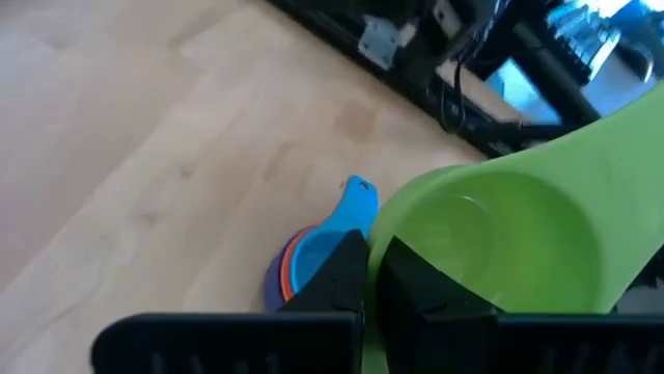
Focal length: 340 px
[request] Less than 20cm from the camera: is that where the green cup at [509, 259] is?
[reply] Yes
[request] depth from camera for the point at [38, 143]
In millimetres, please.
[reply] 235mm
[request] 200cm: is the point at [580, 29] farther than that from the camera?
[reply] No
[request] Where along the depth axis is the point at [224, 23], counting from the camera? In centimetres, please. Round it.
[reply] 37cm
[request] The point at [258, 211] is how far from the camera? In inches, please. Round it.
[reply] 12in
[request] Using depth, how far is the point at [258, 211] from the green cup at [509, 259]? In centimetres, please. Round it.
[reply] 21cm
